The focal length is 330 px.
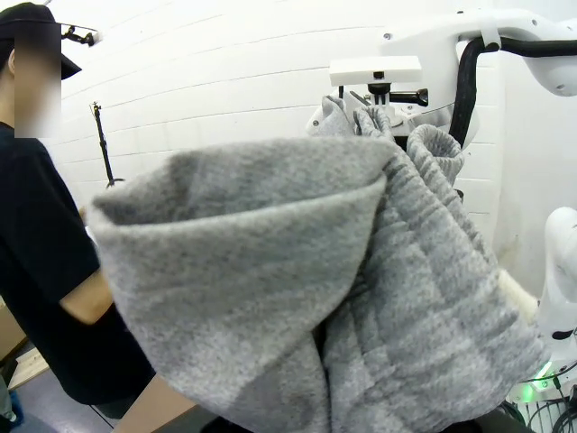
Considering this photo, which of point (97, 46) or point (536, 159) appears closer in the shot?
point (536, 159)

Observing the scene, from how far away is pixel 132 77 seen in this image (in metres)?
1.436

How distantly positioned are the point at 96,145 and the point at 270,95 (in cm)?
118.6

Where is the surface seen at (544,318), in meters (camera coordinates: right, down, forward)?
(0.528, 0.200, 0.501)

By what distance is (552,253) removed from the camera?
1.501ft

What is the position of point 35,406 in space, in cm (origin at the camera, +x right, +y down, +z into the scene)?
(-147.2, 108.1, 125.9)

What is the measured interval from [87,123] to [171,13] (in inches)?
35.33

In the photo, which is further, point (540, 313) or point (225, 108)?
point (225, 108)

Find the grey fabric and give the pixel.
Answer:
(361, 297)

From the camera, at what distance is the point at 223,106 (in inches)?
54.11

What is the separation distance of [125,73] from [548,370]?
6.652ft

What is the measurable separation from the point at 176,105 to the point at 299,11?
724mm

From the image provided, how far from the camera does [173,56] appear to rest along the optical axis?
1.324 m

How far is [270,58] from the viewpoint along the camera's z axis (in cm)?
122.0

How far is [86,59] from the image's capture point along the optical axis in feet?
4.817

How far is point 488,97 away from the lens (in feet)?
3.636

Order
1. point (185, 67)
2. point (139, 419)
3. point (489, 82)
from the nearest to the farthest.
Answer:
point (139, 419) → point (489, 82) → point (185, 67)

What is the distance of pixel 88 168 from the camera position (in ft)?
6.052
